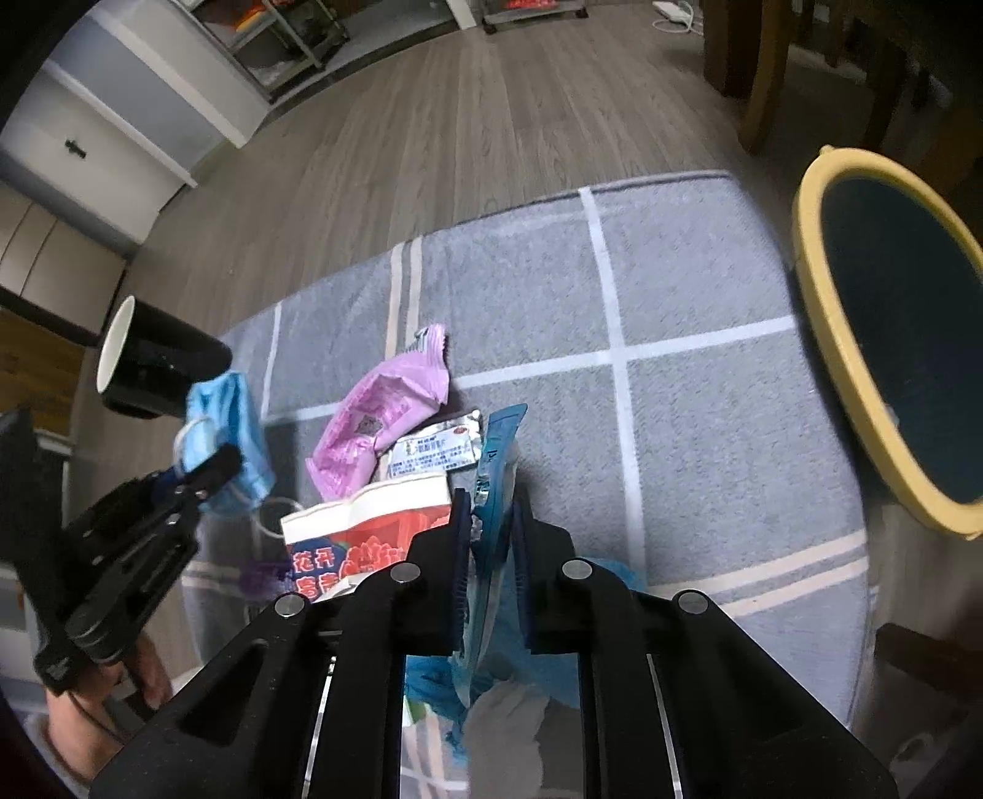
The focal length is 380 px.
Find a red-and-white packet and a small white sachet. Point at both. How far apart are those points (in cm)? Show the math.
Red-and-white packet: pixel (369, 529), depth ≈ 17.5 cm
Small white sachet: pixel (437, 452), depth ≈ 19.1 cm
Difference across the image ≈ 5.0 cm
Depth difference = 19.1 − 17.5 = 1.6 cm
Total distance = √(difference across the image² + depth difference²) = √(5.0² + 1.6²) = 5.2 cm
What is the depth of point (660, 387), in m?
0.17
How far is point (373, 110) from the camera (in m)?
0.79
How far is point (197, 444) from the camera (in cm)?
16.5
